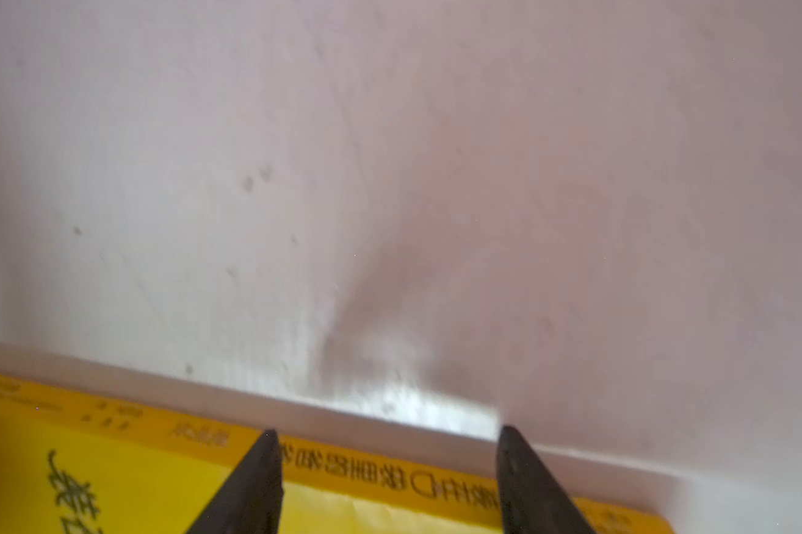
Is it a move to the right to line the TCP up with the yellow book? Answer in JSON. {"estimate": false}
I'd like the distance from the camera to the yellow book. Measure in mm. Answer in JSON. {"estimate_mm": 113}
